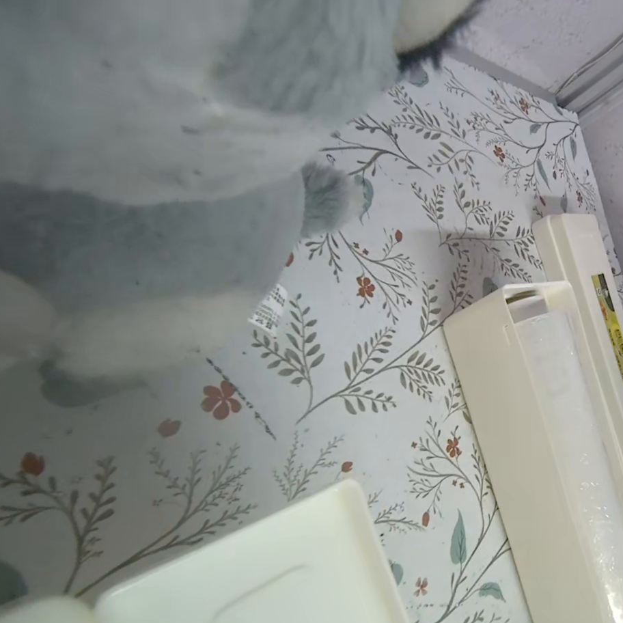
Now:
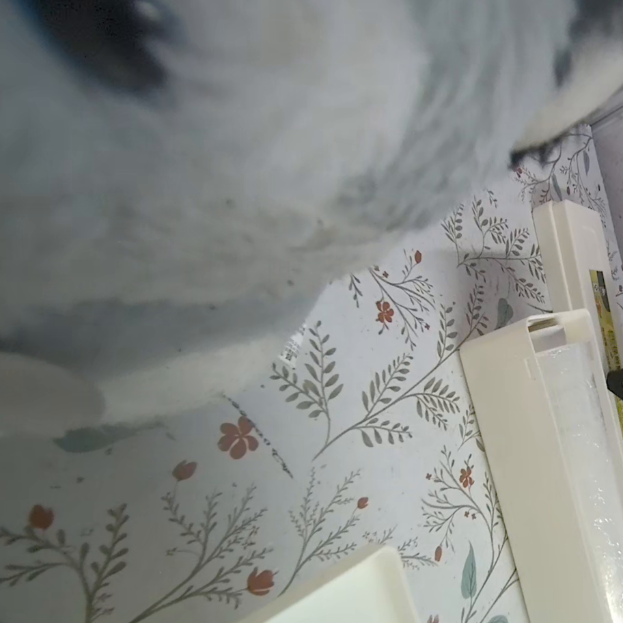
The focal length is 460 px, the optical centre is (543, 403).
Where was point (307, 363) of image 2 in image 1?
[287, 332]
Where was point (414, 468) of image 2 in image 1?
[399, 436]
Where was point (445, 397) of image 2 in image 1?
[429, 370]
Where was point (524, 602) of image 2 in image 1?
[517, 572]
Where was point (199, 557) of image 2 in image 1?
[184, 509]
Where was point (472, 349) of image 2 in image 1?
[455, 323]
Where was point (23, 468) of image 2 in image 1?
[15, 419]
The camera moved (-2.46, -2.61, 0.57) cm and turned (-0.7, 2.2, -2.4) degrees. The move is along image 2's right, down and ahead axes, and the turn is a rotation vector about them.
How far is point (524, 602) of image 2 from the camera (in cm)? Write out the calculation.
Match in image 1: (517, 572)
Lens distortion: small, but non-square pixels can throw off triangulation
Depth by eye ≈ 35.6 cm
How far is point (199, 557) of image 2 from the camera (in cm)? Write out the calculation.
Match in image 1: (184, 509)
Lens distortion: small, but non-square pixels can throw off triangulation
Depth by eye ≈ 19.5 cm
